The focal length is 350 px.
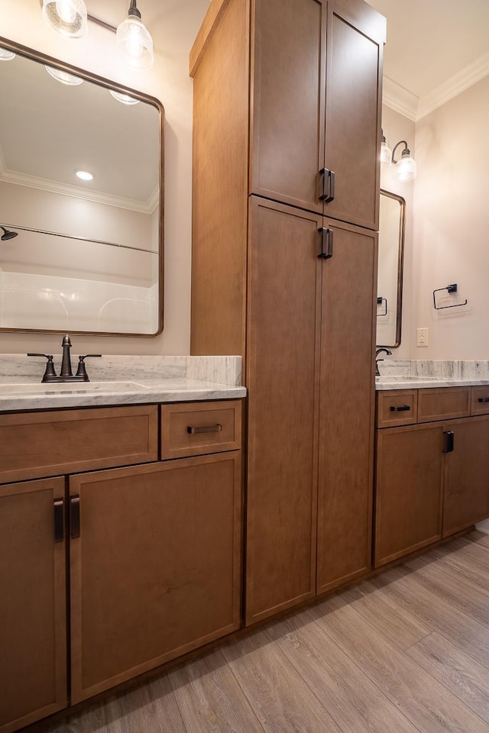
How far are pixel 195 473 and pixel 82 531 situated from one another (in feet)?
1.11

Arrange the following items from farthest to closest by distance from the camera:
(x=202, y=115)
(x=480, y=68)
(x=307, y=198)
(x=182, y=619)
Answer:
(x=480, y=68) → (x=202, y=115) → (x=307, y=198) → (x=182, y=619)

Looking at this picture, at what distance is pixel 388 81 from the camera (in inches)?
91.0

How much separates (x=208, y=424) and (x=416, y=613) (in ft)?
3.90

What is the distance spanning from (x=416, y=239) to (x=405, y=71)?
1.05 meters

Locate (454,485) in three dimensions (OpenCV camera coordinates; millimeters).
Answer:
(1106, 627, 1824)

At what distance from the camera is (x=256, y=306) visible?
1.19m

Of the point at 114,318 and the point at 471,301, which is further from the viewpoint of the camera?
the point at 471,301

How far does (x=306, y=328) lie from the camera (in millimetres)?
1302

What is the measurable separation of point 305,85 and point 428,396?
1.42 metres

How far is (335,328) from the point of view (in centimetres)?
138

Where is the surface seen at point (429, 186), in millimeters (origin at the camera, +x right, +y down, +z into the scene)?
(1324, -1286, 2471)

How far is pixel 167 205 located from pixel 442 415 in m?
1.70

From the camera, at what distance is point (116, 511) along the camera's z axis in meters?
0.97

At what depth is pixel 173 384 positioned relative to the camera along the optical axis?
1407mm

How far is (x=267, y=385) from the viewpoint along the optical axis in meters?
1.23

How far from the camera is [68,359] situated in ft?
4.36

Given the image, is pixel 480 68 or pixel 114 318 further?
pixel 480 68

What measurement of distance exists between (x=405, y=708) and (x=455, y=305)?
2.12 m

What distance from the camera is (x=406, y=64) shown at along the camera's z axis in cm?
219

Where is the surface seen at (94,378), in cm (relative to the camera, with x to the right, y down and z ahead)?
(-62, 5, 143)

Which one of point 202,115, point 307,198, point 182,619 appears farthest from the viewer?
point 202,115
